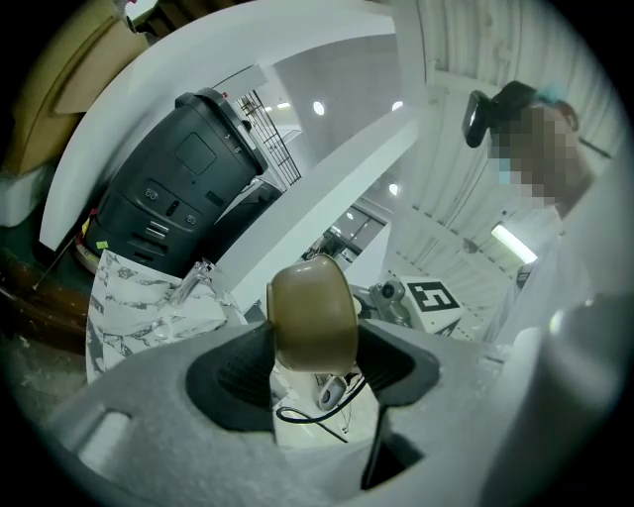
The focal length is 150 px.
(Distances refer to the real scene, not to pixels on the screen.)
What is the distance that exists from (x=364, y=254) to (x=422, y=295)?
5.91 m

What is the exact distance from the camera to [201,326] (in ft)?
1.24

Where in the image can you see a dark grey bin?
(176, 203)

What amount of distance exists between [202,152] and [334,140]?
186.02 inches

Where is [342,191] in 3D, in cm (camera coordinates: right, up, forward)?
(13.0, 30.2, 72.1)

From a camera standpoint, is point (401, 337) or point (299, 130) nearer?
point (401, 337)

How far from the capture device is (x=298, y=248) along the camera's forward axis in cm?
75.8

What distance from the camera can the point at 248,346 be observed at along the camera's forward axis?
0.257ft

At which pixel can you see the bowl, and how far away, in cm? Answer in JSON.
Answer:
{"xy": [314, 318], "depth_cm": 10.5}

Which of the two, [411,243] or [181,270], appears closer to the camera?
[181,270]

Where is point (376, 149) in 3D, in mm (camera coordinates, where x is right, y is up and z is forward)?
(335, 568, 702)

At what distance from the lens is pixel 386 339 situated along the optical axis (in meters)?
0.08

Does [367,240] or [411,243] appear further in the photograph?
[367,240]

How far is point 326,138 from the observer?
4.09 meters

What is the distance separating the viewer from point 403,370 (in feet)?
0.20

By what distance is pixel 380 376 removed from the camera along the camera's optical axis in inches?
3.08

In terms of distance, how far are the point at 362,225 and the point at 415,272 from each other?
3.53 m

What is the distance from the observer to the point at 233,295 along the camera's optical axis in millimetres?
637

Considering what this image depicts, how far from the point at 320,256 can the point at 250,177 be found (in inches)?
31.70
